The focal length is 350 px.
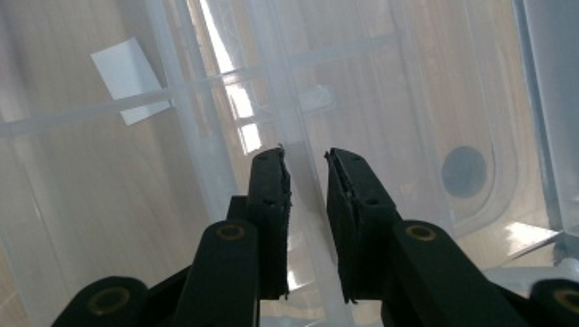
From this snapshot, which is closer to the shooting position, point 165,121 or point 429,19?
point 165,121

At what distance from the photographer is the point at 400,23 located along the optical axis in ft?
0.922

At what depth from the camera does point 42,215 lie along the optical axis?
22.1 cm

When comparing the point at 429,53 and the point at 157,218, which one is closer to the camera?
the point at 157,218

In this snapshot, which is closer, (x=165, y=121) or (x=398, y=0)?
(x=165, y=121)

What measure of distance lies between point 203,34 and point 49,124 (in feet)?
0.391

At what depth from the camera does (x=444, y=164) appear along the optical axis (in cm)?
30.7

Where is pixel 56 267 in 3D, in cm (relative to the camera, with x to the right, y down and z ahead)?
(-15.7, 7.0, 22.6)

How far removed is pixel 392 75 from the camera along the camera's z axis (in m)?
0.282

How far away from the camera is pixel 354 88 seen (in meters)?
0.275

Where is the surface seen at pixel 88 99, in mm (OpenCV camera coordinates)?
(-135, -43, 224)

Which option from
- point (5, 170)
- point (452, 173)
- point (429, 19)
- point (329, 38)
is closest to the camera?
point (5, 170)

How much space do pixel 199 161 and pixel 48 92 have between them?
0.107m

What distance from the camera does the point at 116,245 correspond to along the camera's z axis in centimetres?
23.6

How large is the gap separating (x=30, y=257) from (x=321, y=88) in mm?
234

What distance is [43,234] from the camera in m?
0.222

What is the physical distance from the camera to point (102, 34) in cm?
22.3

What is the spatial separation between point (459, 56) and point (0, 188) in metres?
0.358

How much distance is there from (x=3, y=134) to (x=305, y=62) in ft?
0.685

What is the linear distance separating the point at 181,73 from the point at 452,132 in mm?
232

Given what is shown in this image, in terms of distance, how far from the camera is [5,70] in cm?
20.9

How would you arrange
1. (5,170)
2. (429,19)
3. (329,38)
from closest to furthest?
1. (5,170)
2. (329,38)
3. (429,19)

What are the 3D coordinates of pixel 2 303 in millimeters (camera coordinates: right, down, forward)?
(-187, 92, 219)
